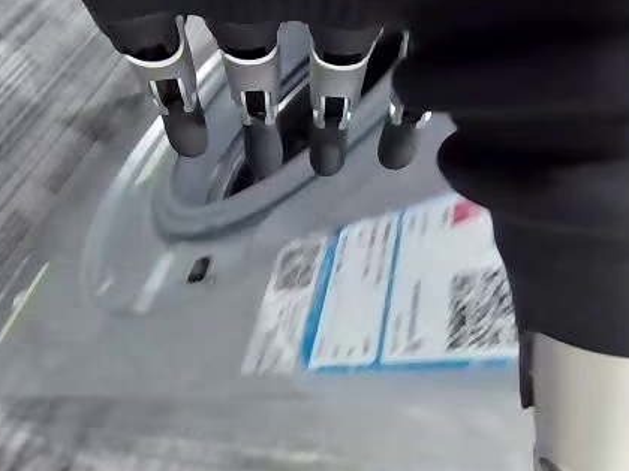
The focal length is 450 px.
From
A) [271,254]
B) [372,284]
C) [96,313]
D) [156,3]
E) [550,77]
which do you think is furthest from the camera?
[96,313]

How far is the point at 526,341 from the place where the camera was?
74 millimetres

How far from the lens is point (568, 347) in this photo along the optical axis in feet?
0.211

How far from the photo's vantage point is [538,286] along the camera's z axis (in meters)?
0.063

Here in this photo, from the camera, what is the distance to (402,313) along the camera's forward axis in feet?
0.549

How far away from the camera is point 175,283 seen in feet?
1.019

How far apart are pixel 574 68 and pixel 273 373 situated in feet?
0.604

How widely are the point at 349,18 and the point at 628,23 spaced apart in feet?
0.140

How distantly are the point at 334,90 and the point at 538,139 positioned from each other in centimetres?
11.2

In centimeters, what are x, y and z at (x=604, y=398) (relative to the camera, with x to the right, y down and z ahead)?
(4.3, 2.4, 6.4)

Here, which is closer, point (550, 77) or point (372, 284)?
point (550, 77)

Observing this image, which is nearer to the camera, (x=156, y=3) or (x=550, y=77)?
(x=550, y=77)

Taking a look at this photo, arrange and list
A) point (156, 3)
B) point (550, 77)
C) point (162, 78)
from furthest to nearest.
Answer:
point (162, 78)
point (156, 3)
point (550, 77)

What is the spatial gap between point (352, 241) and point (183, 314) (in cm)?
13.0

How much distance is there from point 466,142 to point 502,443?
0.372 feet

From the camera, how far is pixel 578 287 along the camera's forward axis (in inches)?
2.26

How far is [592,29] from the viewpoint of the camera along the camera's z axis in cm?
4.1

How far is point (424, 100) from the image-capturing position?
62mm

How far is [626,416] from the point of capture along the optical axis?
64 mm

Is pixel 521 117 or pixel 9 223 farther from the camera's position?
pixel 9 223

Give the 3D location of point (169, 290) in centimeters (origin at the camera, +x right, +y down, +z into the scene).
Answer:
(-9.6, 3.7, 31.2)

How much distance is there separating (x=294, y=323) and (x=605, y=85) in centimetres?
18.1

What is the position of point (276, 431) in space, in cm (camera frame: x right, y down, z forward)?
(-1.8, 9.2, 21.8)
